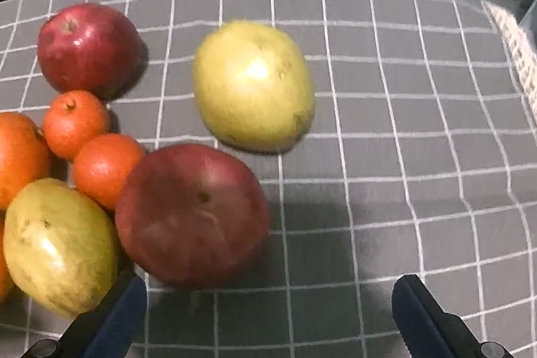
[request] With x counting up from the image's left edge, would assigning the orange at (x=6, y=152)'s x to the red apple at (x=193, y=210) by mistake give an x that is too small or too large?
[1] too large
[2] too small
[reply] [2]
[request] Counting items across the picture from one side, which side, left or right, should you count from for the yellow-green fruit at (x=255, y=97) to be counted before the orange at (x=6, y=152)?
[1] right
[2] left
[reply] [1]
[request] If a loop walks image rows from top to bottom, which of the orange at (x=6, y=152) or the yellow-green fruit at (x=255, y=97) does it hit last?
[1] the orange
[2] the yellow-green fruit
[reply] [1]
